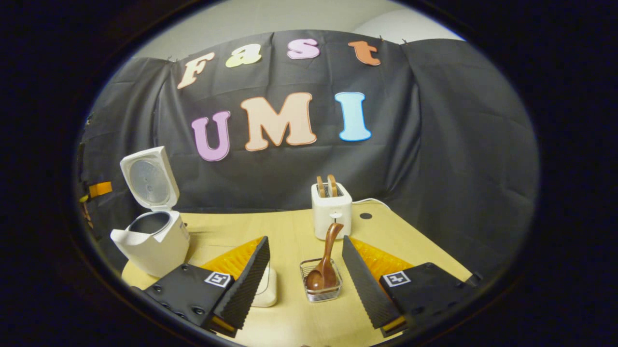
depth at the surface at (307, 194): 0.802 m
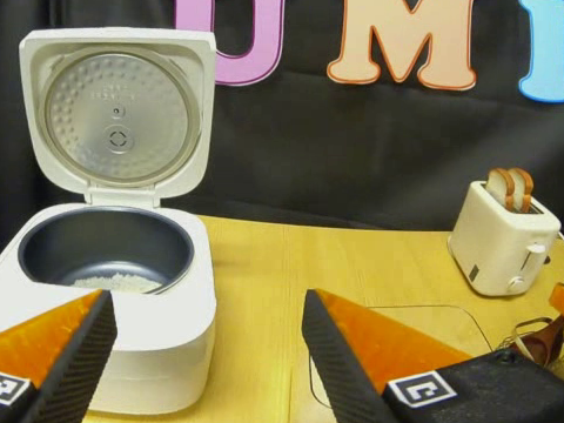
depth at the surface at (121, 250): 0.457 m
